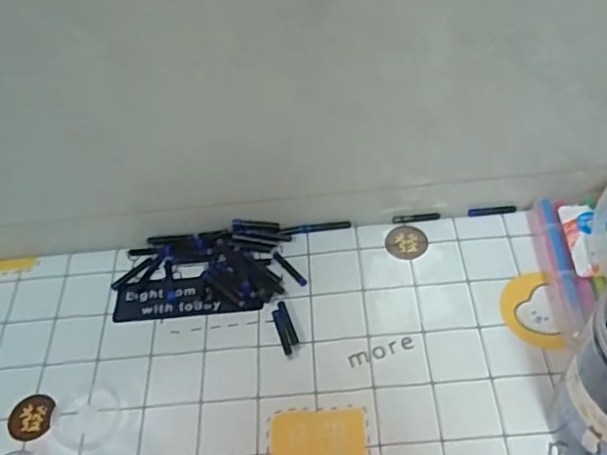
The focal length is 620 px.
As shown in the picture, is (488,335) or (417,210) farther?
(417,210)

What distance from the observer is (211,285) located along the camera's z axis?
1.955ft

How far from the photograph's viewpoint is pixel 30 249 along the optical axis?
2.105ft

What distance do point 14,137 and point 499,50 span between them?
0.413 m

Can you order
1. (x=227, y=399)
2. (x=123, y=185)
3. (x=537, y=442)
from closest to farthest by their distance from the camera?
(x=537, y=442)
(x=227, y=399)
(x=123, y=185)

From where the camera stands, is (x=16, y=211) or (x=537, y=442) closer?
(x=537, y=442)

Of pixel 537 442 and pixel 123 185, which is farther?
pixel 123 185

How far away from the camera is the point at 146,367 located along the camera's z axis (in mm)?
549

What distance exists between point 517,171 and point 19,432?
510 millimetres

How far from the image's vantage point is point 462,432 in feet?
1.581

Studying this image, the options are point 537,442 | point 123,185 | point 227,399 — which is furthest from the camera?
point 123,185

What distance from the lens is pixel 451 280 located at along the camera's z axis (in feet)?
1.886

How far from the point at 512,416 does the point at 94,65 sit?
17.09 inches

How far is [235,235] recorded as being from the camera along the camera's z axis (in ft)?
2.027

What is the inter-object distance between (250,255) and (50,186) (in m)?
0.197

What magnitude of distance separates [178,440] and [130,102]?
28.2 centimetres

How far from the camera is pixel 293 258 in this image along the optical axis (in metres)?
0.609

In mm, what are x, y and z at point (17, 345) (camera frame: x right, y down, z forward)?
(-264, 109, 580)

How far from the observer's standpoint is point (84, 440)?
1.670 feet

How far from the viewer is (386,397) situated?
19.96 inches

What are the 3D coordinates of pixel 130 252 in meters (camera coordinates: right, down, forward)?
(-0.173, 0.025, 0.631)

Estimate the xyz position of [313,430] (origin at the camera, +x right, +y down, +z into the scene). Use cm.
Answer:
(0.8, 16.3, 49.4)
